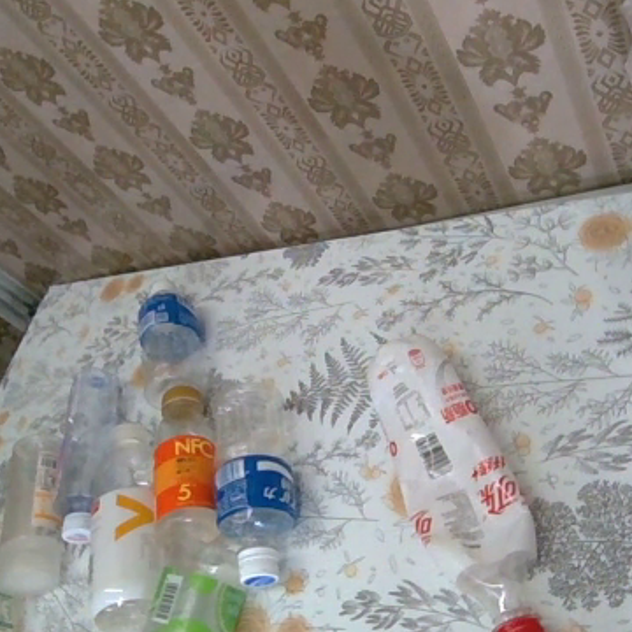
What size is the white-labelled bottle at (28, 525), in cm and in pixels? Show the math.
True span ≈ 16.1 cm
Edges: (28, 436), (28, 596)
Span in pixels = 596 - 436 = 160 px
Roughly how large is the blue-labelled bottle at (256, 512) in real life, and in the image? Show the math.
True span ≈ 17.0 cm
Edges: (254, 385), (258, 586)
Span in pixels = sqrt((258 - 254)^2 + (586 - 385)^2) = 201 px
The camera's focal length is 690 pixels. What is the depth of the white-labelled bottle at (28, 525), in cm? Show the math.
Depth = focal length * true span / span in pixels = 690 * 16.1 / 160 = 69.4 cm
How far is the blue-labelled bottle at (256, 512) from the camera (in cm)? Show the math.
Depth = focal length * true span / span in pixels = 690 * 17.0 / 201 = 58.4 cm
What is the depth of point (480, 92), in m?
0.575
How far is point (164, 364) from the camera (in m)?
0.702
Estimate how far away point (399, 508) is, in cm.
52.7
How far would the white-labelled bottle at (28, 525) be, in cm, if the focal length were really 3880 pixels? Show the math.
Depth = focal length * true span / span in pixels = 3880 * 16.1 / 160 = 390.4 cm
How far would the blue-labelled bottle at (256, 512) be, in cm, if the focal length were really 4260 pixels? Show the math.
Depth = focal length * true span / span in pixels = 4260 * 17.0 / 201 = 360.3 cm
